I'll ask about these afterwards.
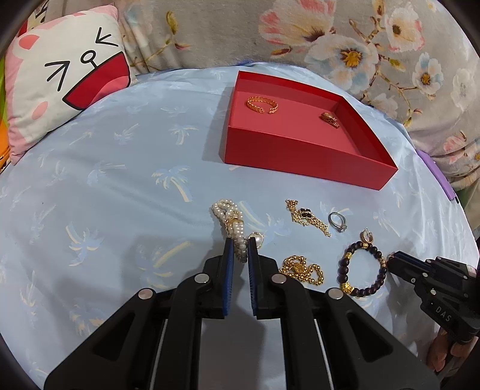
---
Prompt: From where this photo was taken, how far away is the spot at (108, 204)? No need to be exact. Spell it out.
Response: One hundred forty-three millimetres.

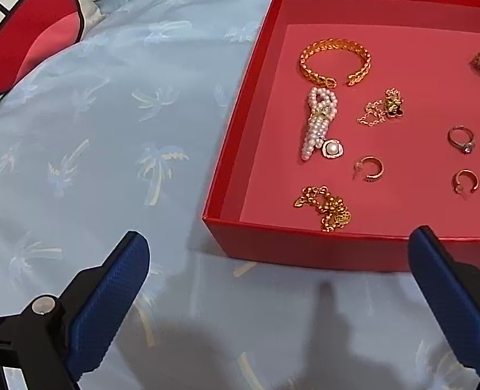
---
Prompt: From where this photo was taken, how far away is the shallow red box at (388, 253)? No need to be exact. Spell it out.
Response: One hundred forty-seven millimetres.

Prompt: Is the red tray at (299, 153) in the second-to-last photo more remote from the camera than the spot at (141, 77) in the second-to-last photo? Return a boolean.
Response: False

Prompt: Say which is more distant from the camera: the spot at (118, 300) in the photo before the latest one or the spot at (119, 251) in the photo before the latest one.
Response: The spot at (119, 251) in the photo before the latest one.

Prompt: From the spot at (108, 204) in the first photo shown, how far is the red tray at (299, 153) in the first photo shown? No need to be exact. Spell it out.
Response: Two hundred one millimetres.

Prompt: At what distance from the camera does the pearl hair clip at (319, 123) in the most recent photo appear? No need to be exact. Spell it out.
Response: Two hundred sixteen millimetres.

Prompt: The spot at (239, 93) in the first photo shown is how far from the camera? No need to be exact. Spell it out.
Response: Three hundred forty-three millimetres.

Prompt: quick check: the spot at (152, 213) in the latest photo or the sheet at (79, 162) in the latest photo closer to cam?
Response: The spot at (152, 213) in the latest photo.

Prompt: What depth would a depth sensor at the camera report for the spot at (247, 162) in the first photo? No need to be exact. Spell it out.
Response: Two hundred three millimetres.

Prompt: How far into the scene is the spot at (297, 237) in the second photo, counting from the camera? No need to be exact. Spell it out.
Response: One hundred forty-eight millimetres.

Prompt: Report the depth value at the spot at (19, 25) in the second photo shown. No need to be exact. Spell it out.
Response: Three hundred nine millimetres.

